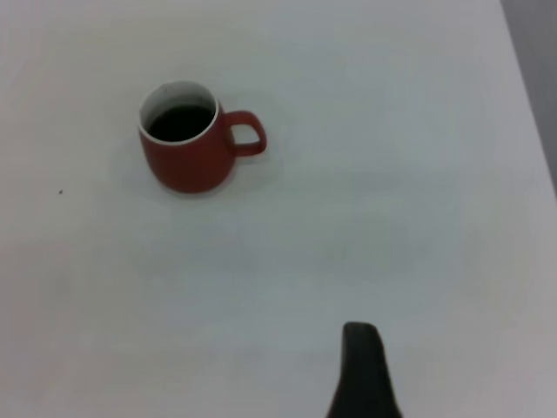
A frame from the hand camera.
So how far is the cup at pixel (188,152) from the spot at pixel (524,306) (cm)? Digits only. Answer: 34.9
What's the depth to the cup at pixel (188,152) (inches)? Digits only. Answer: 20.0
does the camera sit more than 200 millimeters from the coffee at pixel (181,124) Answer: Yep
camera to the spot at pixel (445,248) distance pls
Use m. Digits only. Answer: 0.533
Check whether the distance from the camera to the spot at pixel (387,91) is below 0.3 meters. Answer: Nope
